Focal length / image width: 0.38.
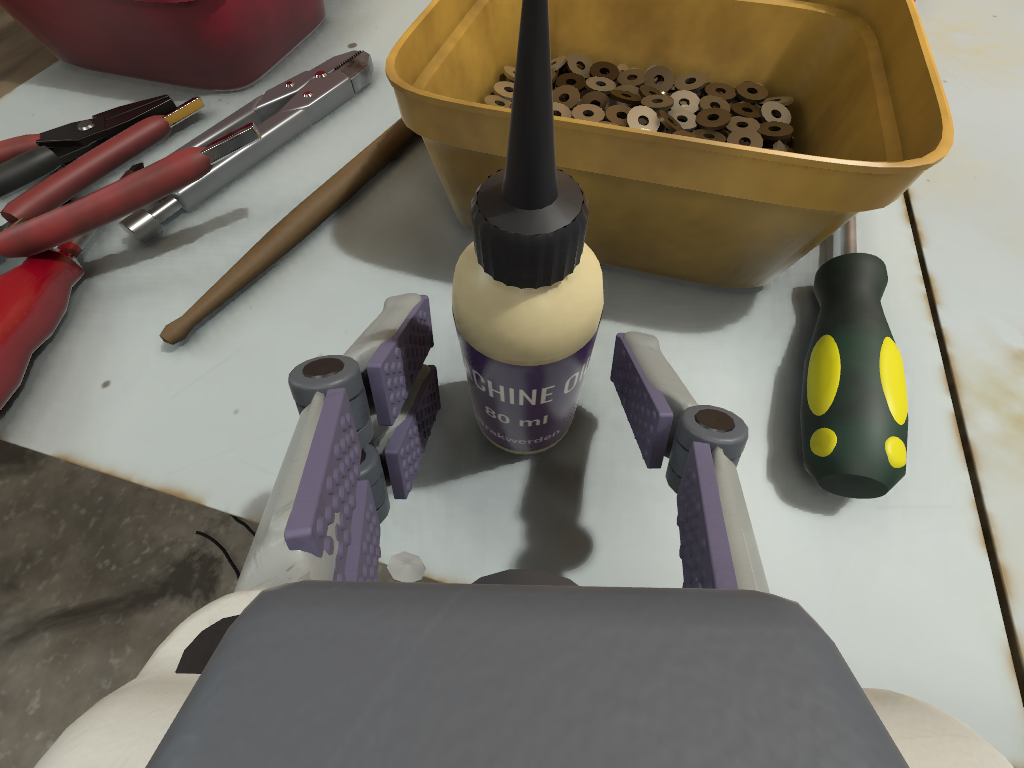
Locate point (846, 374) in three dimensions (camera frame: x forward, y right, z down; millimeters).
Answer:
(147, 118, -3)

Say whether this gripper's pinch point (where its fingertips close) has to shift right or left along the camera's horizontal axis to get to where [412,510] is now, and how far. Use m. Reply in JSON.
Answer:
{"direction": "left", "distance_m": 0.040}

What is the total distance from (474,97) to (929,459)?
0.866 ft

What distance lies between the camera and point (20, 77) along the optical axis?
307 mm

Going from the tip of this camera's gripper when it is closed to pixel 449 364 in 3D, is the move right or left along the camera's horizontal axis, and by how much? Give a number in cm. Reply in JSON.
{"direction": "left", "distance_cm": 3.1}

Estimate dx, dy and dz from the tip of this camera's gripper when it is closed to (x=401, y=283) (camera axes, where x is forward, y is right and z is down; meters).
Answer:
(0.072, -0.058, -0.048)

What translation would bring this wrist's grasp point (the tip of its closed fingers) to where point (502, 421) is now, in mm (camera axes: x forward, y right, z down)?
(1, -7, 14)

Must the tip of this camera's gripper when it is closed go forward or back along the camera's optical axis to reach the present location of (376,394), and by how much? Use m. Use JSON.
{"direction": "back", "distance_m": 0.033}

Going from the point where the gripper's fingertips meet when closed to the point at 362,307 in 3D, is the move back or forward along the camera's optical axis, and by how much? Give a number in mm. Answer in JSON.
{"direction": "forward", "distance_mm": 65}

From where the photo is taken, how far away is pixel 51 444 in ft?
0.55

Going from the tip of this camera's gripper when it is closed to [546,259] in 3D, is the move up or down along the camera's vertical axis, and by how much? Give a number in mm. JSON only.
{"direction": "up", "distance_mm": 23}

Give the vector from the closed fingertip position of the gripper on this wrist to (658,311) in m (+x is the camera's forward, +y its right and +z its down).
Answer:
(0.061, 0.064, -0.032)

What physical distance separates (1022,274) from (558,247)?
0.878 ft

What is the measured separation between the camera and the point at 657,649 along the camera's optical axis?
0.02 meters

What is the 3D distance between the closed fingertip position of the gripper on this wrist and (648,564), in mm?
77

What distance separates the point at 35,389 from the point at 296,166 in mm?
168

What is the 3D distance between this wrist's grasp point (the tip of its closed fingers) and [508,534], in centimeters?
5.7

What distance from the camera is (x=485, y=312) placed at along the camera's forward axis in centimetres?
9.4

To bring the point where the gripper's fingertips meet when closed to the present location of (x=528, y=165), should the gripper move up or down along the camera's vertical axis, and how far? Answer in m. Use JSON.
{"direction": "up", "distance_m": 0.036}

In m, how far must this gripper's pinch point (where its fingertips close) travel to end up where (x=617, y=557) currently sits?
0.07
